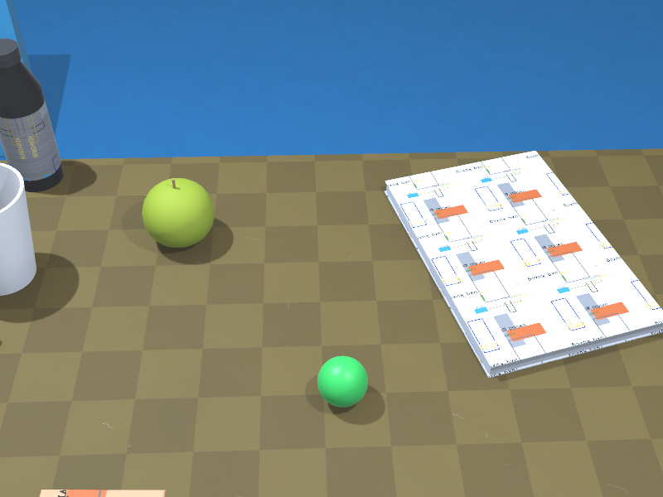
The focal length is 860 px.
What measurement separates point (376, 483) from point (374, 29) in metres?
1.980

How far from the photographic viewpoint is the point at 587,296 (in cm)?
75.1

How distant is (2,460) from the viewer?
646mm

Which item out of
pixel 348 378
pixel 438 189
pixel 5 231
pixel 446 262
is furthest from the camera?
pixel 438 189

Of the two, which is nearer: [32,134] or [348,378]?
[348,378]

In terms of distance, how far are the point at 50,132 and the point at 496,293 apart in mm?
456

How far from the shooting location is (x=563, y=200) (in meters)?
0.843

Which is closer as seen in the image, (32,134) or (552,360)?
(552,360)

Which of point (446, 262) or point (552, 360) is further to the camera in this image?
point (446, 262)

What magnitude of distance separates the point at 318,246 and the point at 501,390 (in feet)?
0.735

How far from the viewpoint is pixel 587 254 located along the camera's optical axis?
2.585 feet

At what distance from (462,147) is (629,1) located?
0.923 metres

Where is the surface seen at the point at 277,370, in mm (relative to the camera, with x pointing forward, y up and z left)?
(708, -101, 45)

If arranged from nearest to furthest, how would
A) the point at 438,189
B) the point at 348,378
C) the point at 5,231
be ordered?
1. the point at 348,378
2. the point at 5,231
3. the point at 438,189

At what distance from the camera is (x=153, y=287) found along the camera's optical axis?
77.4cm

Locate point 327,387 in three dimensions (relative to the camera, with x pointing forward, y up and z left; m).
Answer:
(0.660, -0.106, 0.003)

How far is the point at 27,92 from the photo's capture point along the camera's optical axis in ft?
2.621

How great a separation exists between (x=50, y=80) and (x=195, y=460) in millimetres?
1819

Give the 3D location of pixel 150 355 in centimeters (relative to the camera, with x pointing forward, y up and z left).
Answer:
(71.8, -9.0, 15.1)

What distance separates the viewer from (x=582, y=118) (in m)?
2.140

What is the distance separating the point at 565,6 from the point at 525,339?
81.39 inches

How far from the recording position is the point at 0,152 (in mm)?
2004

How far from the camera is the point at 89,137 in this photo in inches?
81.56
